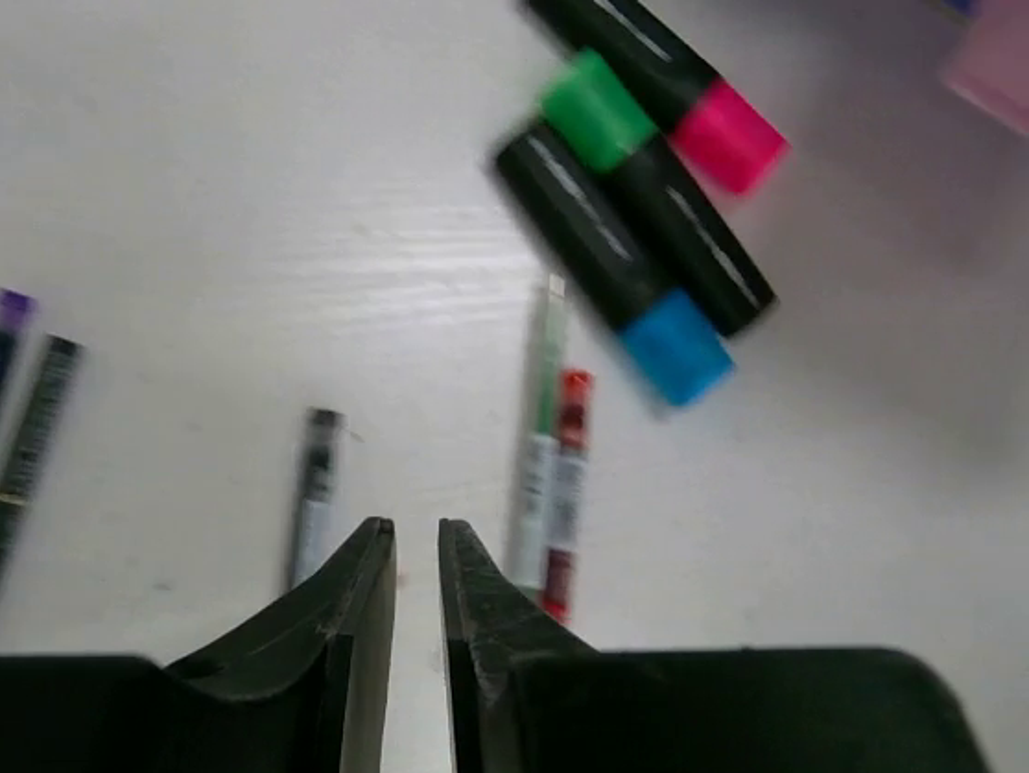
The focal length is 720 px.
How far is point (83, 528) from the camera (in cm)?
21.2
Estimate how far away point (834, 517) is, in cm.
25.6
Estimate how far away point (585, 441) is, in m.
0.239
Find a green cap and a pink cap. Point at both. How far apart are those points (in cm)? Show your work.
Green cap: pixel (589, 106), depth ~ 23.1 cm
Pink cap: pixel (723, 137), depth ~ 24.0 cm
Difference in the image plane ~ 4.7 cm
Depth difference = 24.0 - 23.1 = 0.9 cm
Total distance = sqrt(difference in the image plane**2 + depth difference**2) = sqrt(4.7**2 + 0.9**2) = 4.8 cm
